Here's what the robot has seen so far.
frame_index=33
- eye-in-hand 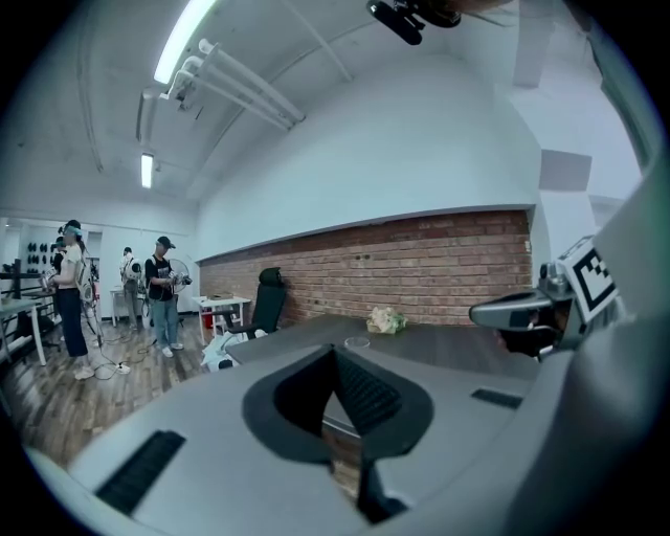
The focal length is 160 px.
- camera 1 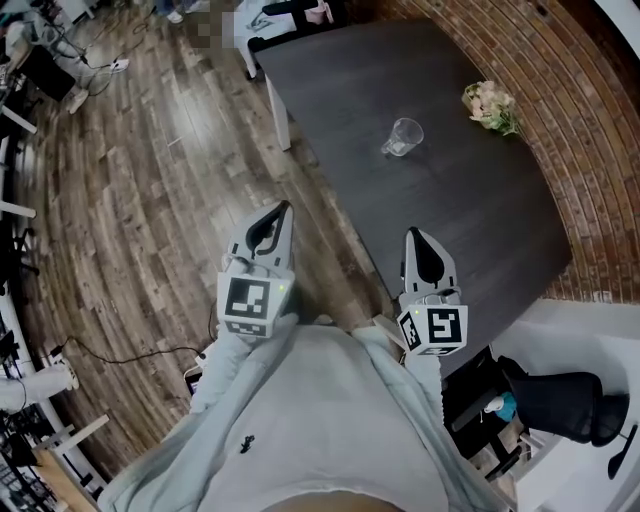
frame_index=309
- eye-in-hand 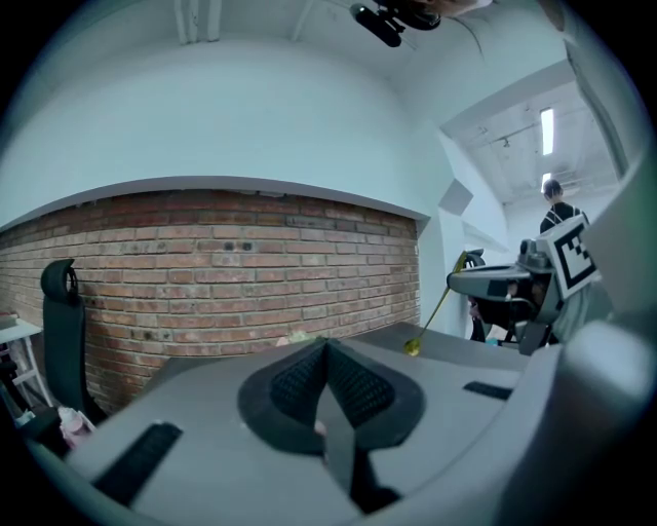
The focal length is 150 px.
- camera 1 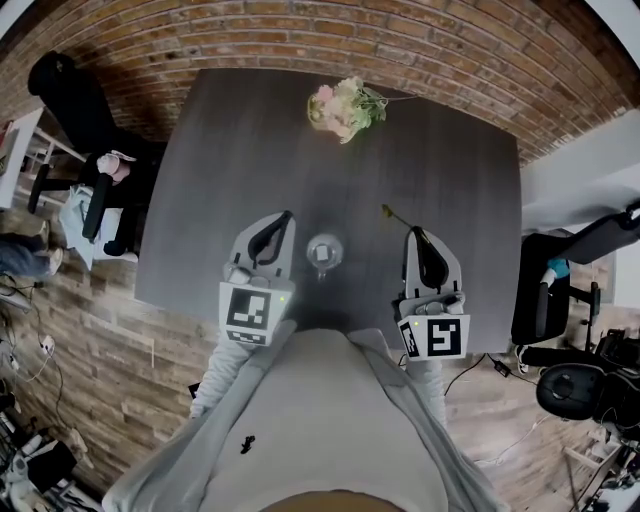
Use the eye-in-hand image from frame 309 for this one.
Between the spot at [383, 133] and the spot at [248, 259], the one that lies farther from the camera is the spot at [383, 133].
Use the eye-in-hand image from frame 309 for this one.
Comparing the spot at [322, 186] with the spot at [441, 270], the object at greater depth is the spot at [441, 270].
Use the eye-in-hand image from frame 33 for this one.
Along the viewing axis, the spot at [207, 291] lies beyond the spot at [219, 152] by 0.96 m.
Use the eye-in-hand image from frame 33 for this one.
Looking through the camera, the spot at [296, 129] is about 1.41 m away.
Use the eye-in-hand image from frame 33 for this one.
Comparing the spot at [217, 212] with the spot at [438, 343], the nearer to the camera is the spot at [438, 343].
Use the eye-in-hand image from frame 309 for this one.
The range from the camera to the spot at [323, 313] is 0.69 m.
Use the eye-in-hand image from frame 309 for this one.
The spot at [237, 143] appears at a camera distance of 0.45 m.
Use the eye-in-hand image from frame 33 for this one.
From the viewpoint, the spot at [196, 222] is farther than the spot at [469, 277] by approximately 2.59 m.
